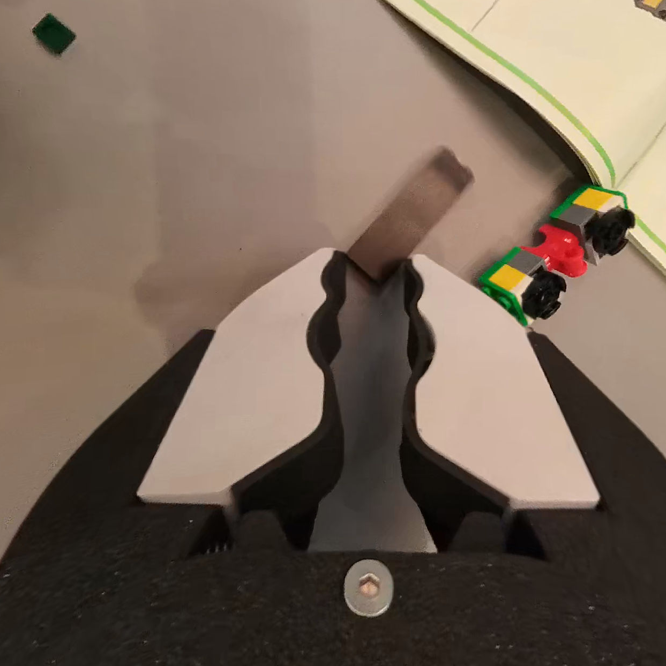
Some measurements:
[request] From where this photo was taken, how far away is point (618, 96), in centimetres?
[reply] 12.6 cm.
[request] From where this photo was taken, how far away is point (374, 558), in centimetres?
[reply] 5.5 cm.
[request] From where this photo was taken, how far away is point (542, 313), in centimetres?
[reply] 13.3 cm.
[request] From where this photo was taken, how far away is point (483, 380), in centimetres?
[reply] 8.0 cm.
